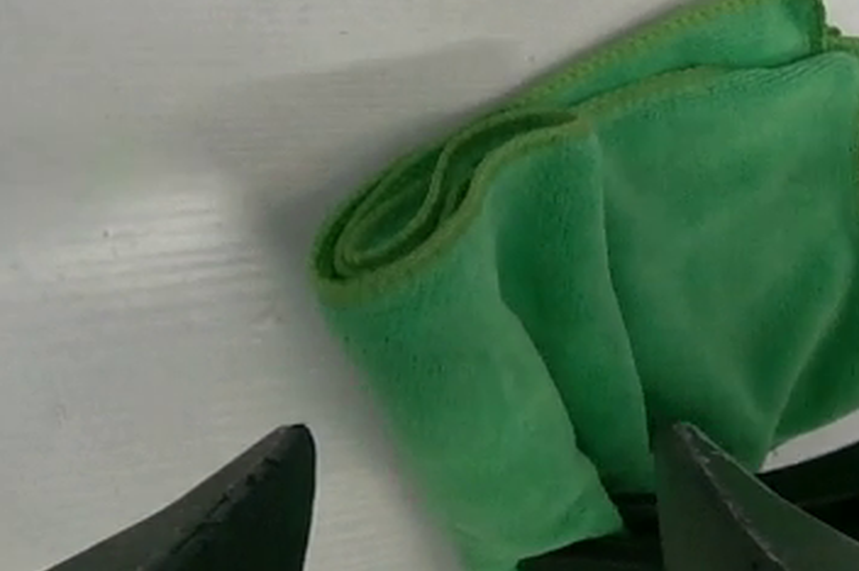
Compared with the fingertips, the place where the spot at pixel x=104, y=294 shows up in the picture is higher.
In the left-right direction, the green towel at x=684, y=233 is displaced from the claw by 50 millimetres right.
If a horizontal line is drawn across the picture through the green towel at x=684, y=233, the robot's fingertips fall below it.
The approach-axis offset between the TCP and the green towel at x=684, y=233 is 110 millimetres.
